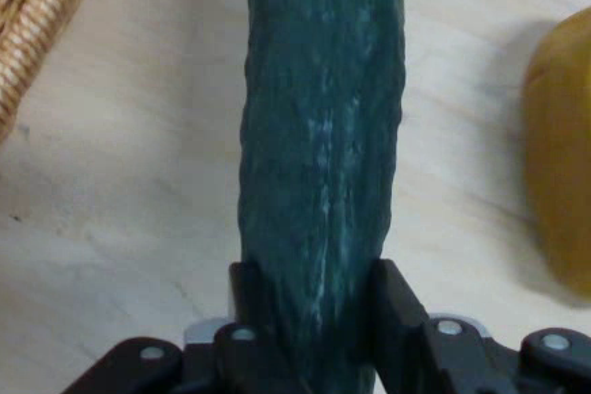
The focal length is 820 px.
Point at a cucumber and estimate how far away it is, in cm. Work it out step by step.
Pixel: (324, 150)
Edges: (242, 157), (395, 163)
Span in the image = √((395 - 242)² + (163 - 157)²) = 153 px
Actual span ≈ 3.5 cm
Depth = focal length × actual span / span in the image = 820 × 3.5 / 153 = 18.8 cm
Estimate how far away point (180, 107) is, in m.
0.28
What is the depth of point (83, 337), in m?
0.28
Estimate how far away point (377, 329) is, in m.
0.18
